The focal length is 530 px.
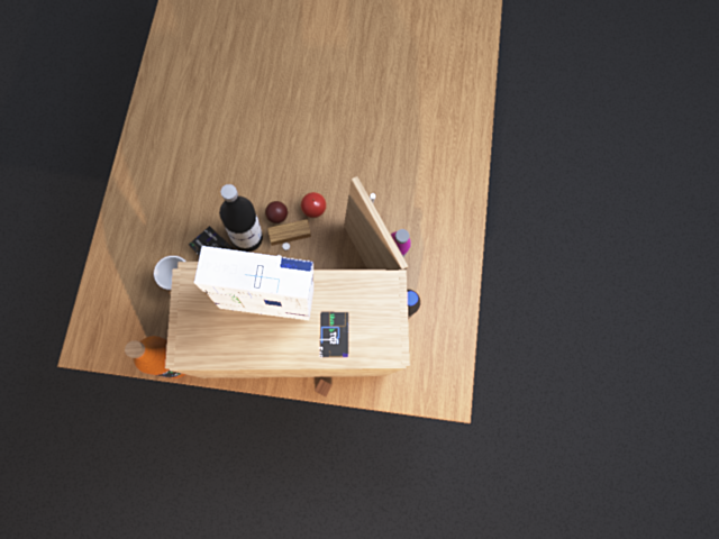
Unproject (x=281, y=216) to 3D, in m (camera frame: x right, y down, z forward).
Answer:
(-0.193, -0.132, 1.305)

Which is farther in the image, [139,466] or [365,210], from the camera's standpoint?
[139,466]

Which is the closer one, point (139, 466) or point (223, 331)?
point (223, 331)

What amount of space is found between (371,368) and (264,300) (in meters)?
0.266

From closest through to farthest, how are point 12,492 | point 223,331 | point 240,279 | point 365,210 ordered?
point 240,279, point 223,331, point 365,210, point 12,492

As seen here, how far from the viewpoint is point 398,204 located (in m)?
1.388

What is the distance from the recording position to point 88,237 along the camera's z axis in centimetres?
211.9

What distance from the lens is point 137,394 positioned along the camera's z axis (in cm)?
198.7

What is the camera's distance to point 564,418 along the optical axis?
2.094 meters

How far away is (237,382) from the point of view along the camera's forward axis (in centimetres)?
124.5

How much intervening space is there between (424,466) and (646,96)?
198.3 cm

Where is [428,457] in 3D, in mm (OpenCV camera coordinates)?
(263, 717, 2016)

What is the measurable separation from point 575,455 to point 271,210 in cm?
156.8

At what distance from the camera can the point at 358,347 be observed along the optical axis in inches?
39.14

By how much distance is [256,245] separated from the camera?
1303 mm

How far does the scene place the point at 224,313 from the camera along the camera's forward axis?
3.246 feet

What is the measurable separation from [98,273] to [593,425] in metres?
1.862

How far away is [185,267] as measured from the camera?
100.5 cm

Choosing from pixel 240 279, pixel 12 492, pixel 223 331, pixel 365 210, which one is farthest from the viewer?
pixel 12 492

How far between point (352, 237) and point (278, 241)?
0.185 meters

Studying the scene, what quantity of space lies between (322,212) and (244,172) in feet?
0.786

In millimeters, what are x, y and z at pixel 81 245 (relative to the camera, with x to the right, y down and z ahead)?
(-1108, -96, 2109)
